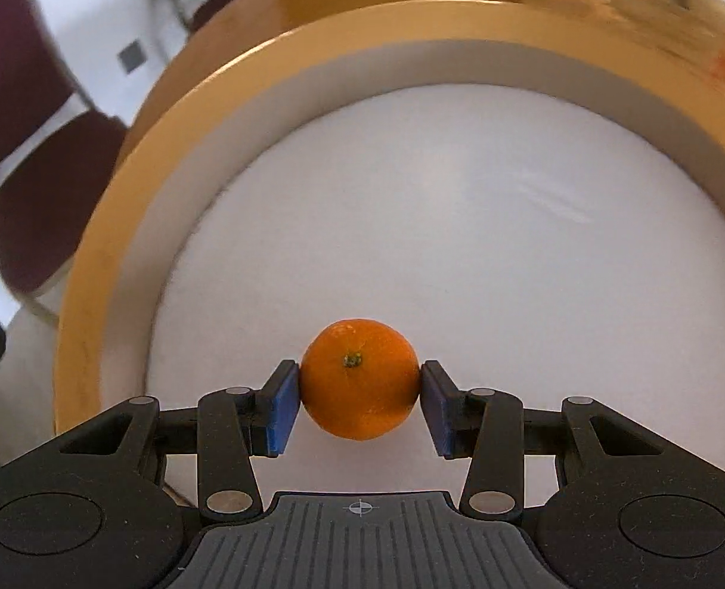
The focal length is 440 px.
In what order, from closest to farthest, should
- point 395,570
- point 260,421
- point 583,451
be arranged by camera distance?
point 395,570 → point 583,451 → point 260,421

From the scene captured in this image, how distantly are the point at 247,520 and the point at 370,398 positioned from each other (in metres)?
0.07

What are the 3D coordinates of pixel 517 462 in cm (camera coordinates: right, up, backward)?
(2.7, -3.0, -7.0)

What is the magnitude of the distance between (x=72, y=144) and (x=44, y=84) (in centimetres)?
16.4

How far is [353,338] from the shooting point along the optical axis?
12.9 cm

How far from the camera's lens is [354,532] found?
55 mm

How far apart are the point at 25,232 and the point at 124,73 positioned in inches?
25.89

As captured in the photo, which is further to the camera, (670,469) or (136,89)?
(136,89)

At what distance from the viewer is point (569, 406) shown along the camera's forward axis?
8.8cm

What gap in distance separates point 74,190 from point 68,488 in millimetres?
921

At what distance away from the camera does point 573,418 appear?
0.08m

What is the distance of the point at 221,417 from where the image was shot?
86 mm

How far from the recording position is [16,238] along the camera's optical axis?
699 millimetres

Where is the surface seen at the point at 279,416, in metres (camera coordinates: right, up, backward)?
(-0.021, -0.030, -0.105)

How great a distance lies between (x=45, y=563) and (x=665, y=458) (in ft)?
0.33

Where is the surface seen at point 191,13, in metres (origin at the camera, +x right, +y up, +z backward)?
(-0.517, 0.844, -1.064)

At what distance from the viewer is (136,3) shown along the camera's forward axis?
37.44 inches

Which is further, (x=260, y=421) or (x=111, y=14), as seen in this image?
(x=111, y=14)

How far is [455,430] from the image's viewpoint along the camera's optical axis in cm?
9.8

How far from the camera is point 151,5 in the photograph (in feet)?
3.27

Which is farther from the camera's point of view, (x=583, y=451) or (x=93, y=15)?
(x=93, y=15)

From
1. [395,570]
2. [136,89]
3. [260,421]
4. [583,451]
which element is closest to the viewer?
[395,570]

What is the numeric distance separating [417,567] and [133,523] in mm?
40
